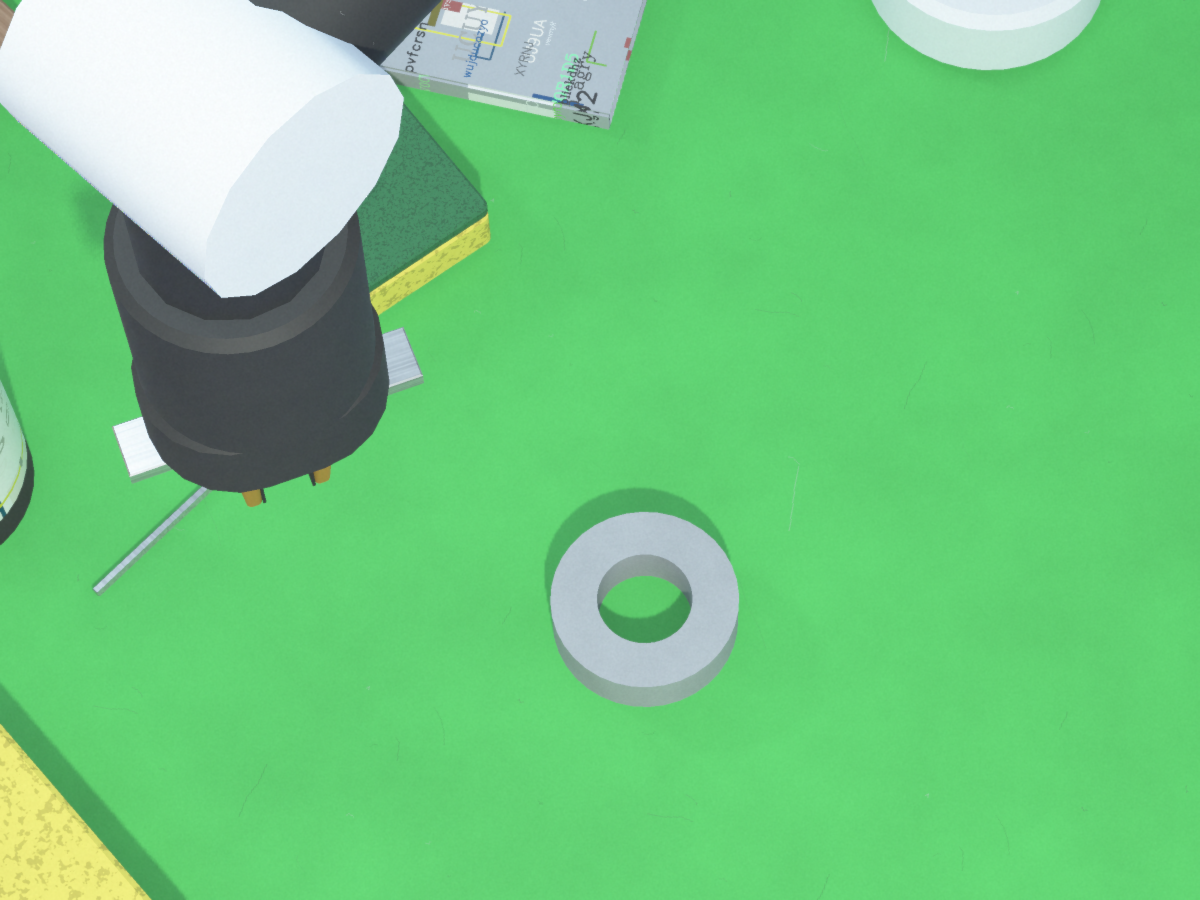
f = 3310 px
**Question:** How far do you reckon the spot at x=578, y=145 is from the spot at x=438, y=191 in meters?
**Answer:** 0.064 m

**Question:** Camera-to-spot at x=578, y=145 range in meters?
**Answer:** 1.200 m

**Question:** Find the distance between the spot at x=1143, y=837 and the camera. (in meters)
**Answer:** 1.087 m

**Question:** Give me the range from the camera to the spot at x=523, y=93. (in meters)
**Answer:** 1.198 m

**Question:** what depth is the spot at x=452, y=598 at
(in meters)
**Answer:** 1.128 m

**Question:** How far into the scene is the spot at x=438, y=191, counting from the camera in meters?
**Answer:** 1.163 m

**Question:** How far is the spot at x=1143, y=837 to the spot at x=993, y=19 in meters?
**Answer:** 0.298 m

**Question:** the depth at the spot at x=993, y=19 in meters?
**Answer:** 1.179 m

